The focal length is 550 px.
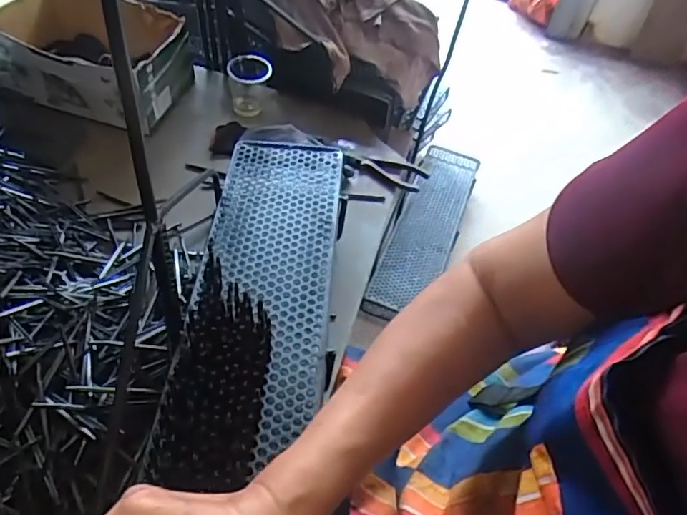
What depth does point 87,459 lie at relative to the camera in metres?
0.472

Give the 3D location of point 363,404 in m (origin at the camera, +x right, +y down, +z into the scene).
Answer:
(0.011, 0.089, 0.340)

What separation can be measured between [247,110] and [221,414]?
0.581 meters

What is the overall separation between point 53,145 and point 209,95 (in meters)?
0.262

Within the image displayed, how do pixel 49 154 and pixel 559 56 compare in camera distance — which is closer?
pixel 49 154

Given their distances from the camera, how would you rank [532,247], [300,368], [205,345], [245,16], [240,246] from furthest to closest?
[245,16] > [240,246] > [300,368] > [205,345] > [532,247]

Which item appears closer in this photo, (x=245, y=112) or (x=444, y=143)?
(x=245, y=112)

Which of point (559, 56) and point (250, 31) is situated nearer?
point (250, 31)

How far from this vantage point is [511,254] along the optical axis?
0.375 metres

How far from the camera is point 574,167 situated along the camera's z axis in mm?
2197

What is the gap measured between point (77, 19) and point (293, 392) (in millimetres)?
802

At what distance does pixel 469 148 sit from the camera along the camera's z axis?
2.252 metres

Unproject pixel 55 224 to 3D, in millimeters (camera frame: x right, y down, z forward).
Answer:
(-374, -43, 672)

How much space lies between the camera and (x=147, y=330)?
1.858 ft

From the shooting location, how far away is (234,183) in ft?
2.233

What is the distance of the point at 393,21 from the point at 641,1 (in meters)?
1.771

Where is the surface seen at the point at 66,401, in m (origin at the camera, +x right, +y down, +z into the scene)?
(-0.261, 0.137, 0.492)

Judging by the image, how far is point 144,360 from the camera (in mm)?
545

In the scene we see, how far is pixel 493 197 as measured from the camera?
7.046ft

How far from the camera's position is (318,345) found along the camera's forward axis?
532 mm

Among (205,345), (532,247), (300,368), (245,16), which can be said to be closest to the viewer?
(532,247)

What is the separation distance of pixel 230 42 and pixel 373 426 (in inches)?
31.15

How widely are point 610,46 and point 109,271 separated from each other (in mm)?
2285
